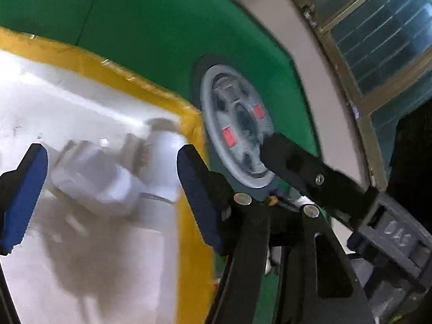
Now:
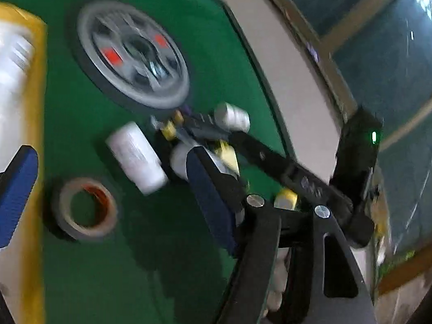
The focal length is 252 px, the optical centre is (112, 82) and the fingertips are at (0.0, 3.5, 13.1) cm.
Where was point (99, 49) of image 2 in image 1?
[219, 129]
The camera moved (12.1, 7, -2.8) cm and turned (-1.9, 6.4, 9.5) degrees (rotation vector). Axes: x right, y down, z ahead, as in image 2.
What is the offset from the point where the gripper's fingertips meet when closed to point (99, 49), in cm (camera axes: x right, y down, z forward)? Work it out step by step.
In image 1: (219, 129)
Lens distortion: too large to triangulate
Depth: about 31.8 cm
Right of the camera = (x - centre x) * depth / focal length = (99 - 112) * 31.8 / 252 = -1.6 cm
Down from the camera = (y - centre y) * depth / focal length = (49 - 82) * 31.8 / 252 = -4.2 cm
Offset = (right, down, depth) - fingertips = (-1.6, -4.2, 31.8) - (0.0, 3.5, 13.1) = (-1.6, -7.7, 18.7) cm
Between the fingers? no
